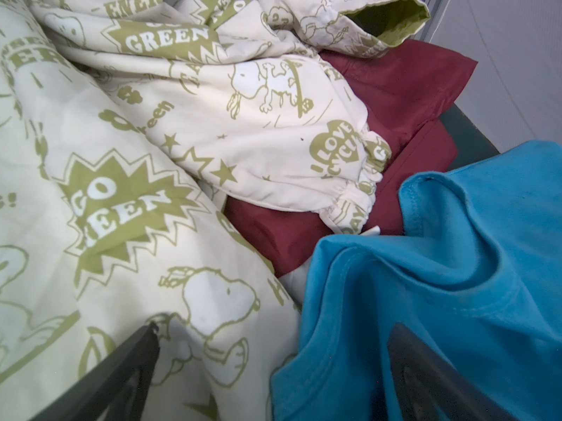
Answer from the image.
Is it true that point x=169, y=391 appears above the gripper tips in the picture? no
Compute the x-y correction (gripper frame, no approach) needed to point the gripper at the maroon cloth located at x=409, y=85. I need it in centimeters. 15.3 centimeters right / 8.0 centimeters up
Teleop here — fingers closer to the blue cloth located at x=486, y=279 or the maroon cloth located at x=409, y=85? the blue cloth
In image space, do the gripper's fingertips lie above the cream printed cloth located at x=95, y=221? no
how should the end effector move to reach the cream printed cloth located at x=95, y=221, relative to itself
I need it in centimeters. 7.1 centimeters left / 3.6 centimeters up / 2.6 centimeters forward
